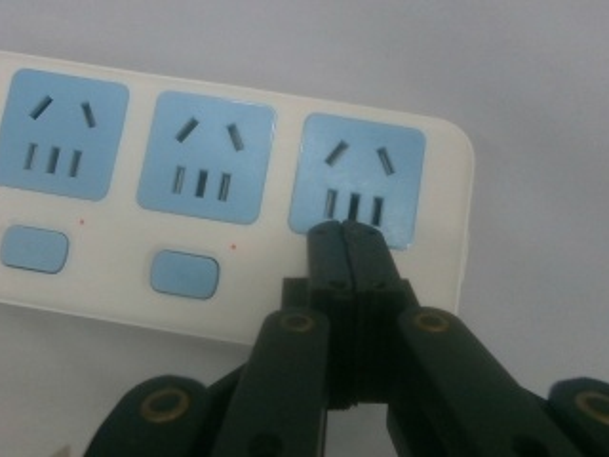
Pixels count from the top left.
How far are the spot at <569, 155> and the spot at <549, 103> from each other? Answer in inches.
about 0.8 in
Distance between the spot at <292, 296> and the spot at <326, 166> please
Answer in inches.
about 1.6 in
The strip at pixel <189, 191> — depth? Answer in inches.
about 4.4 in
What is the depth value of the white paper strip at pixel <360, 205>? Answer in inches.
not in view
